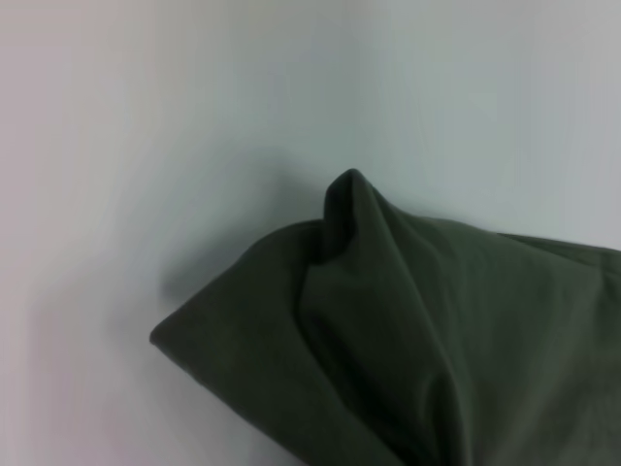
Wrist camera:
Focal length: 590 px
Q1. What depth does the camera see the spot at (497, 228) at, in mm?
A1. Approximately 338 millimetres.

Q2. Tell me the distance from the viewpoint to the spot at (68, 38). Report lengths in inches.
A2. It's about 8.3 inches away.

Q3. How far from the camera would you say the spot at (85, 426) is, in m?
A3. Depth: 0.196 metres.

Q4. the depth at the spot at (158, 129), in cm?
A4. Around 22.5 centimetres.

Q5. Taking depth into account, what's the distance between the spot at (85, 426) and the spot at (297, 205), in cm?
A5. approx 11.9 centimetres

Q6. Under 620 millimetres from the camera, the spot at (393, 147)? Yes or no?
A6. Yes.

